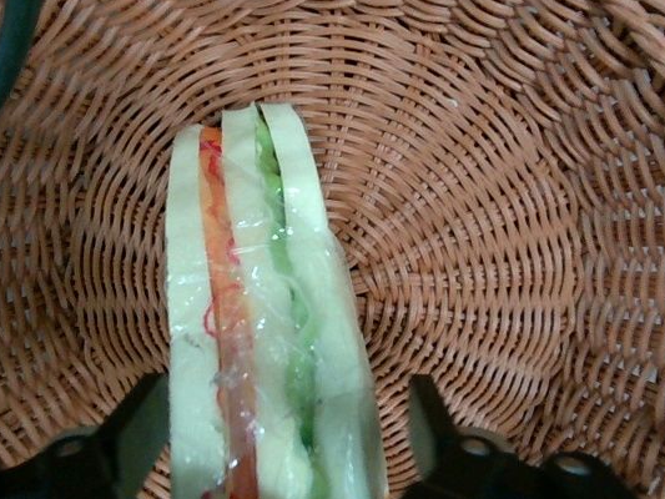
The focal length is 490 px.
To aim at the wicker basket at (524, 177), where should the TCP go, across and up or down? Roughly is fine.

Right by 9 centimeters, up by 7 centimeters

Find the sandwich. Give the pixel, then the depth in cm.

(262, 338), 13 centimeters

